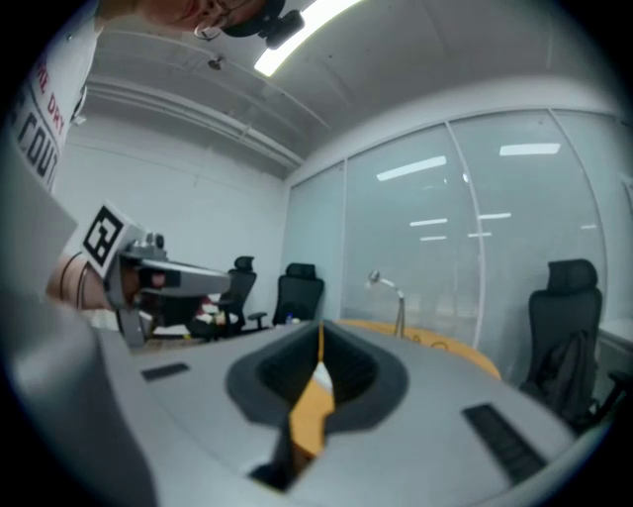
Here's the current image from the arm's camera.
Prompt: What's the camera depth reading for point [217, 129]? Answer in a sentence.
Response: The distance between the lens and point [217, 129] is 140 cm.

Prompt: What's the camera depth reading for point [372, 213]? Answer in a sentence.
Response: The distance between the lens and point [372, 213] is 126 cm.

Prompt: What's the camera depth reading for point [377, 172]? Answer in a sentence.
Response: The distance between the lens and point [377, 172] is 127 cm.

Prompt: What's the camera depth reading for point [226, 226]? Answer in a sentence.
Response: The distance between the lens and point [226, 226] is 180 cm.

